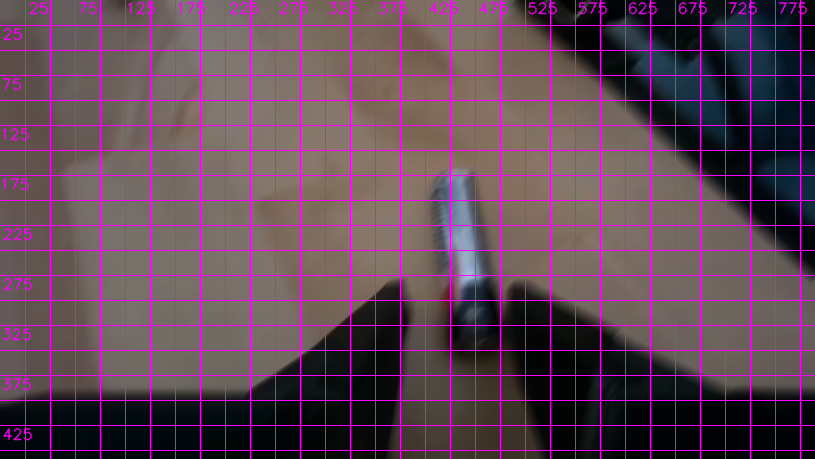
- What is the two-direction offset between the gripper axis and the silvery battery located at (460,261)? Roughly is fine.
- right: 0 cm, up: 1 cm
